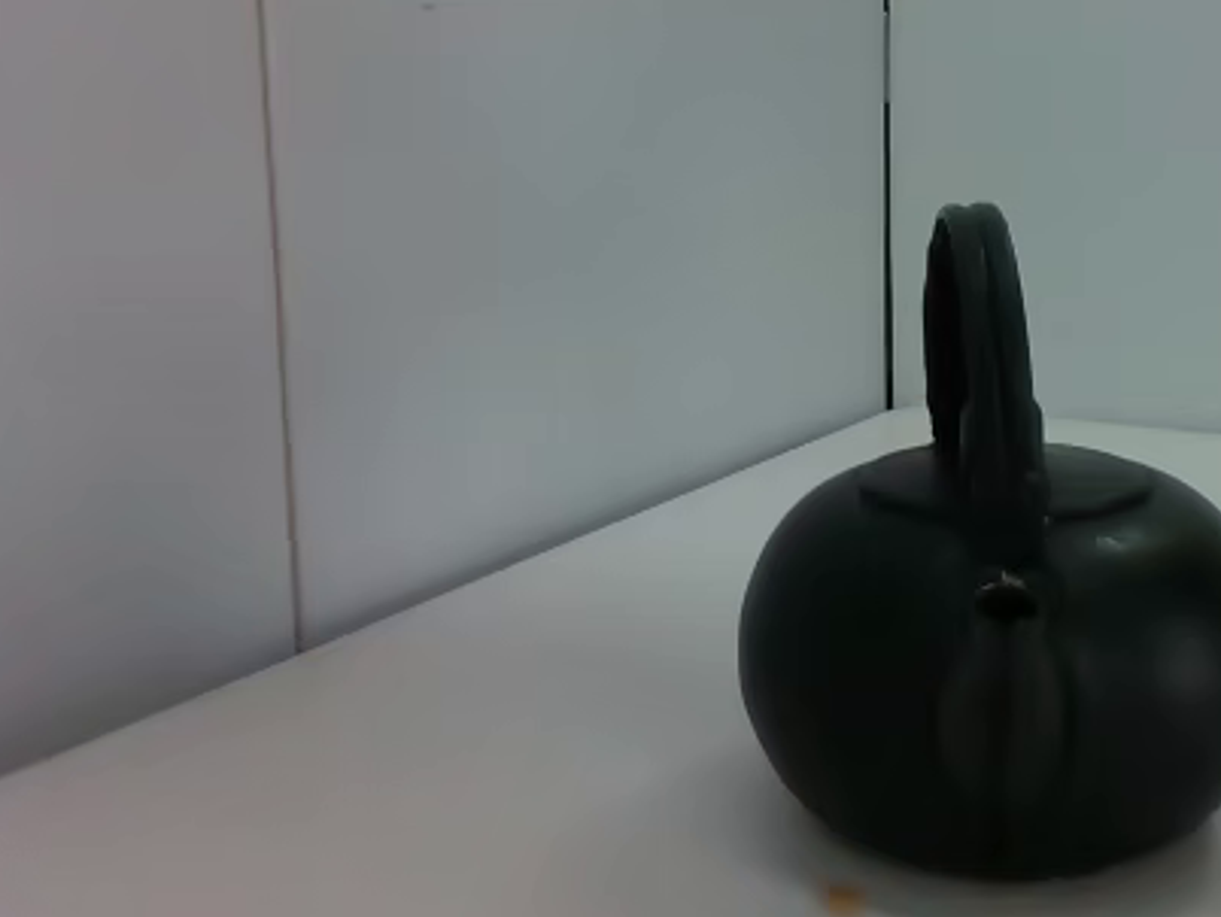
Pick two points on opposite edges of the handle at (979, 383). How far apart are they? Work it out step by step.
Physical size ~ 8.3 cm
Edge pixels: (954, 206), (1006, 564)
Apparent size = sqrt((1006 - 954)**2 + (564 - 206)**2) = 362 px
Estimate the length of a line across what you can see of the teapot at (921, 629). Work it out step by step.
Physical size ~ 11.4 cm
Edge pixels: (763, 747), (1144, 465)
Apparent size = sqrt((1144 - 763)**2 + (747 - 465)**2) = 474 px
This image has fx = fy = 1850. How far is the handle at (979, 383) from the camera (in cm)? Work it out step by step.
Depth = focal length * physical size / apparent size = 1850 * 8.3 / 362 = 42.4 cm
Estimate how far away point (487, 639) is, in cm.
62.6
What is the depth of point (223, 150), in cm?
58.0
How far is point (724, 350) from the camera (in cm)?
82.6
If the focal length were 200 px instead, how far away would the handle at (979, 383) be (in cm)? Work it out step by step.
Depth = focal length * physical size / apparent size = 200 * 8.3 / 362 = 4.6 cm
